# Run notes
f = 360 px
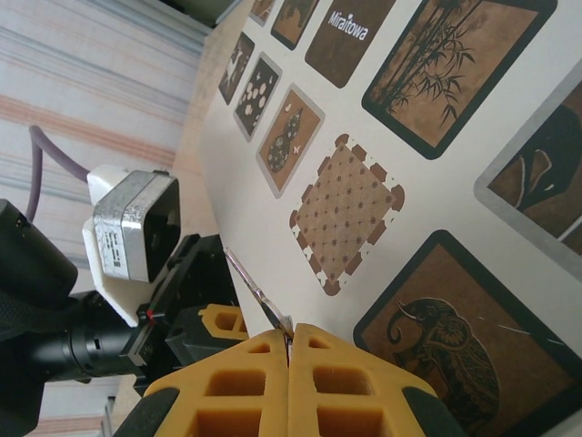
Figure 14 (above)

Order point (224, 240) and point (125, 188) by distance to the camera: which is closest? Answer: The closer one is point (125, 188).
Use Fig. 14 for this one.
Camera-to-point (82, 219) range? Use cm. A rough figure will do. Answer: I'd say 64 centimetres.
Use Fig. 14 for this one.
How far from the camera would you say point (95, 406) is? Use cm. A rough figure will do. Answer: 68 centimetres from the camera.
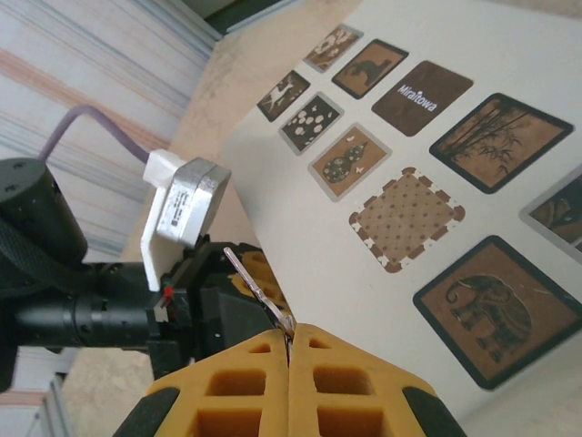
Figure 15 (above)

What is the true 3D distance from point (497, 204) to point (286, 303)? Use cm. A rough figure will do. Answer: The distance is about 12 centimetres.
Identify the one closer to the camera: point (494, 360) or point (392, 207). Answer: The nearer one is point (494, 360).
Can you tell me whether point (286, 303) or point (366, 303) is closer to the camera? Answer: point (366, 303)
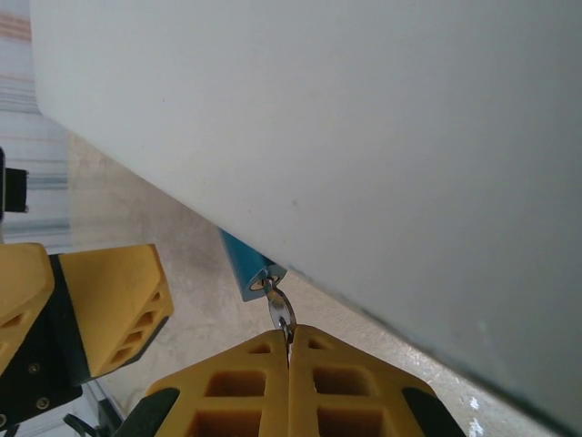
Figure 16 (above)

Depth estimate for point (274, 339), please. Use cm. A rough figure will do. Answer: Roughly 8 centimetres from the viewpoint.
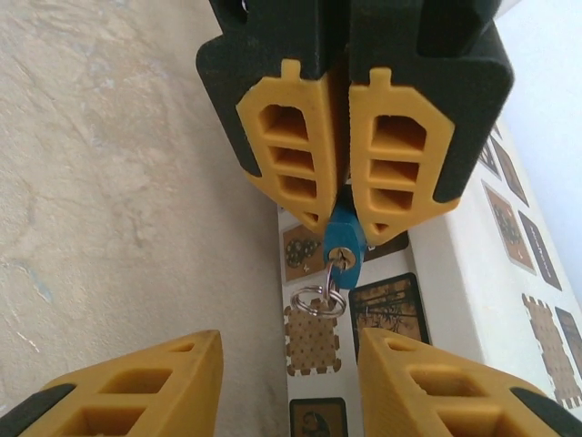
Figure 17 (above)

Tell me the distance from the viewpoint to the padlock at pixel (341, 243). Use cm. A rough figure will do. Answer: It's 10 centimetres away.
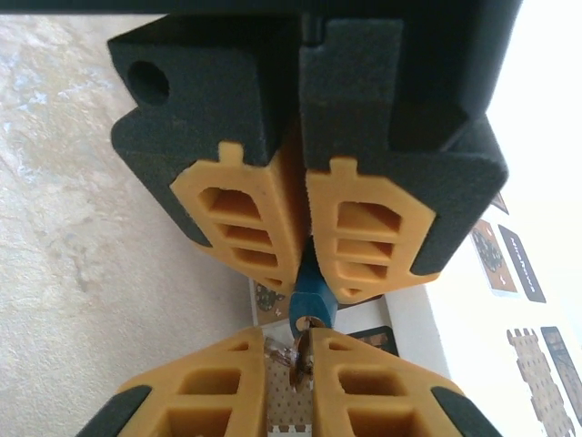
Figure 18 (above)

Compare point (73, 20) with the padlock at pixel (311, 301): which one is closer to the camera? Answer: The padlock at pixel (311, 301) is in front.
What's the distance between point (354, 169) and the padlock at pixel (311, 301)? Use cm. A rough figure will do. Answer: It's about 5 centimetres.
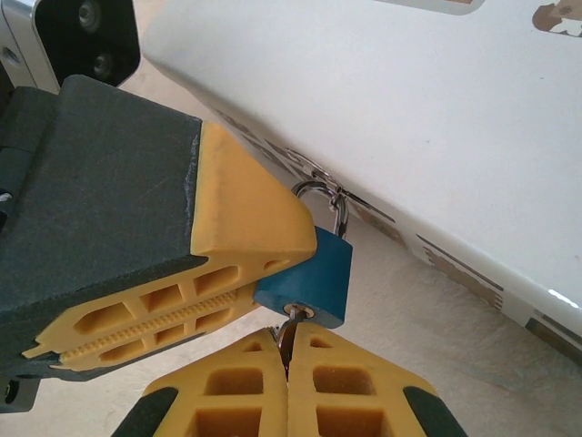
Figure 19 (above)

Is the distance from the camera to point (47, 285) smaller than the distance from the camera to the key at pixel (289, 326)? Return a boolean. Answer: true
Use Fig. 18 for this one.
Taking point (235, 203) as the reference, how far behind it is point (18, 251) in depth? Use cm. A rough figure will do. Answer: Estimated 6 centimetres.
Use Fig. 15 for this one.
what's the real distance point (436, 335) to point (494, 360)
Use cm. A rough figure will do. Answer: I get 2 centimetres.
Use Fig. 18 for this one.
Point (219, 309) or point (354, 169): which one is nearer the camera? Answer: Point (354, 169) is closest.
